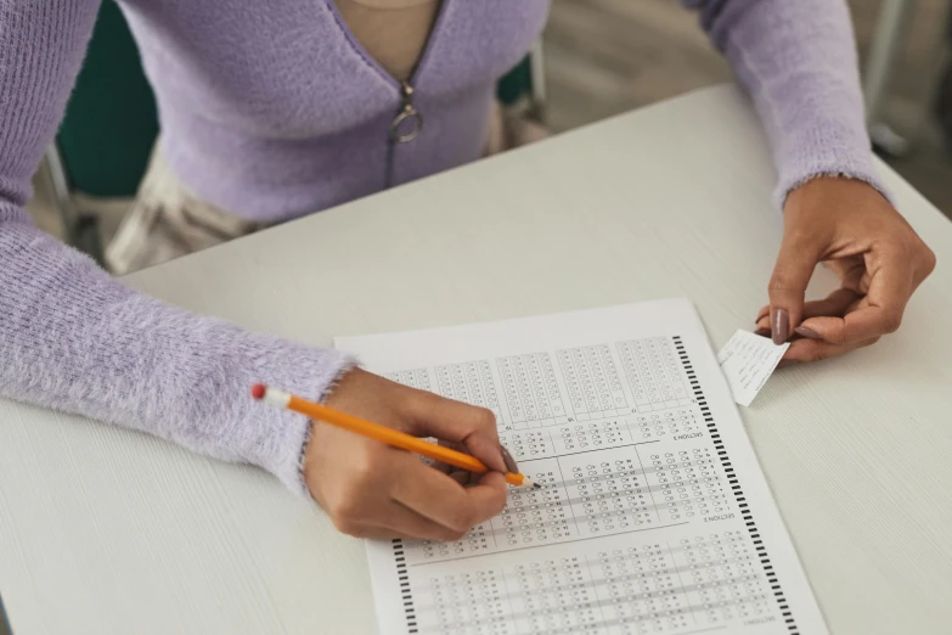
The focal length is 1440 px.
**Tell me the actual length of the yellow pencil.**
I make the yellow pencil about 0.169 m.

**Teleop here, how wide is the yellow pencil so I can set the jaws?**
0.007 m or so.

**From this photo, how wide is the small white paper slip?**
Probably around 0.044 m.

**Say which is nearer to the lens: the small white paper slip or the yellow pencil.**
The yellow pencil, it seems.

